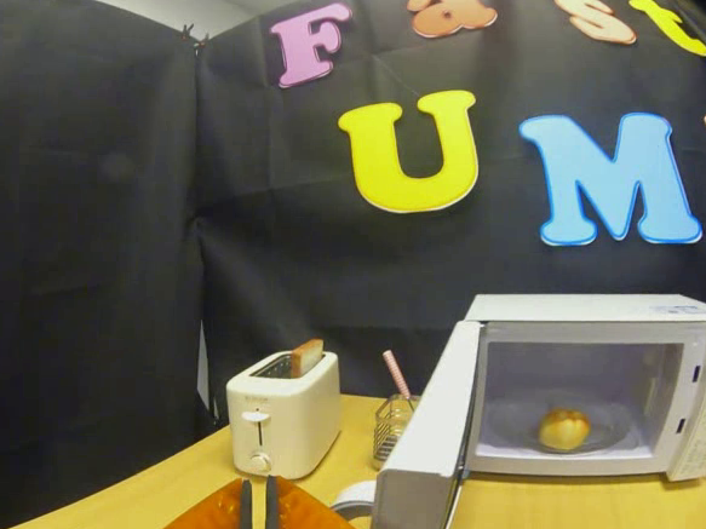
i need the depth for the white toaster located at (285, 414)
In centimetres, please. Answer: 44.8
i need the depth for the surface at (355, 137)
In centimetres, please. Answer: 88.4
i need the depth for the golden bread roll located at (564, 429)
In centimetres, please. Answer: 42.3
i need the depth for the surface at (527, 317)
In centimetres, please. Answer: 41.3
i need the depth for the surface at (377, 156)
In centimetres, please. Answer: 86.2
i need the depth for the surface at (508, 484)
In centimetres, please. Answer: 41.0
